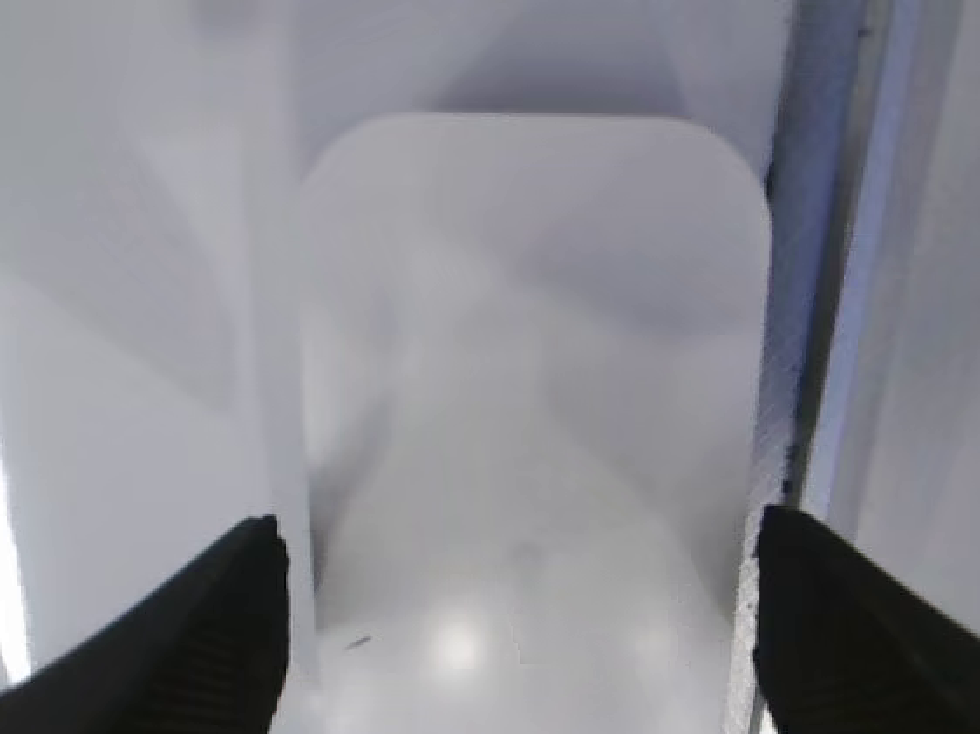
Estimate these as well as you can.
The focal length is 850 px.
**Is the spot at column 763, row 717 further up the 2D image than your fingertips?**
no

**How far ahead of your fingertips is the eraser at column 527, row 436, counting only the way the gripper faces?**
about 1.1 centimeters

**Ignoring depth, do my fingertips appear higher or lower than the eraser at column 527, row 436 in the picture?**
lower

